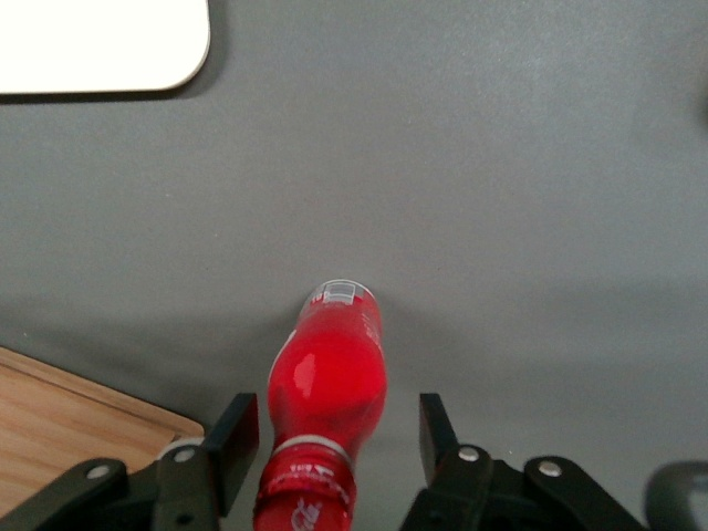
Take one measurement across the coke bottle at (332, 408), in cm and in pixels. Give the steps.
Real span ~ 4.2 cm
Opposite edges: (268, 401), (381, 414)
Span in pixels = sqrt((381 - 268)**2 + (414 - 401)**2) = 114 px
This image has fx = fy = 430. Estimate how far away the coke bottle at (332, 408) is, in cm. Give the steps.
Distance from the camera = focal length * real span / span in pixels = 430 * 4.2 / 114 = 15.8 cm
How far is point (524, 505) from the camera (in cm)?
9.3
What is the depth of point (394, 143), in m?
0.270
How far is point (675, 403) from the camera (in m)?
0.307
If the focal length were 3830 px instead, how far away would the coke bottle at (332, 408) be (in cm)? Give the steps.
Distance from the camera = focal length * real span / span in pixels = 3830 * 4.2 / 114 = 141.1 cm
